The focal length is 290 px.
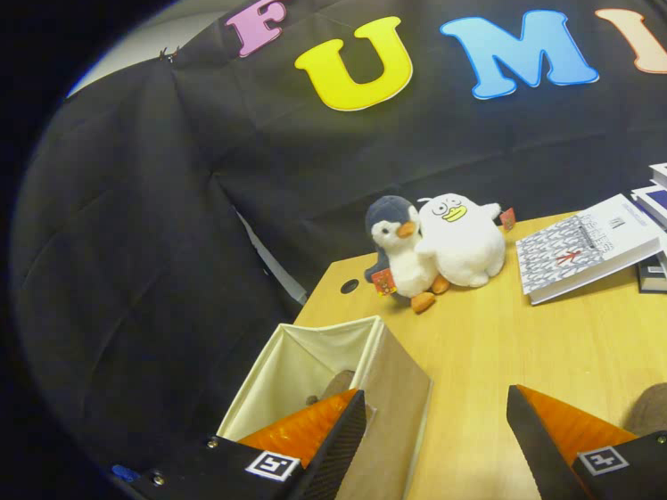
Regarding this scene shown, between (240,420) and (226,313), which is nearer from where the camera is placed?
(240,420)

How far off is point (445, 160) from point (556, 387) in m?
0.662

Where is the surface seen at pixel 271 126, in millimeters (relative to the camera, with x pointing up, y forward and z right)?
(441, 844, -228)

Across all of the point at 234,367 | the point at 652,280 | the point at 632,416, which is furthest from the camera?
the point at 234,367

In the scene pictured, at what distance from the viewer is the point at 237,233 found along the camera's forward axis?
1042mm

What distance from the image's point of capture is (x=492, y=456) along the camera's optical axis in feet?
0.722

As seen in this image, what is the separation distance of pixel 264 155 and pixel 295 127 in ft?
0.515

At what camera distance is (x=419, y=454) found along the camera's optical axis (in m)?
0.277

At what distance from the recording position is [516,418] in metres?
0.097

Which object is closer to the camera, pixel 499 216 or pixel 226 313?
pixel 499 216

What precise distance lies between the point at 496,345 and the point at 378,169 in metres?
0.622

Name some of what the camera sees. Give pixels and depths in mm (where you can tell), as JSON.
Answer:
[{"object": "white toy", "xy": [463, 239], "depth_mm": 464}, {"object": "table", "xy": [614, 340], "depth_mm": 230}, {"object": "brown shoe", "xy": [334, 385]}, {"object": "grey-and-white penguin", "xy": [399, 255], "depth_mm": 518}]

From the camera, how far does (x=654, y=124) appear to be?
332 mm

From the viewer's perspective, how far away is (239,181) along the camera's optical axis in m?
1.009

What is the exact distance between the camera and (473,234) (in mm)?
462

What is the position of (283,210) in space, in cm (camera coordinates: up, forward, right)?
(15.5, 101.0, -18.2)

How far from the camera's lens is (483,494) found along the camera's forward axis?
18.1 cm

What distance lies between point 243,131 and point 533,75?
0.862m
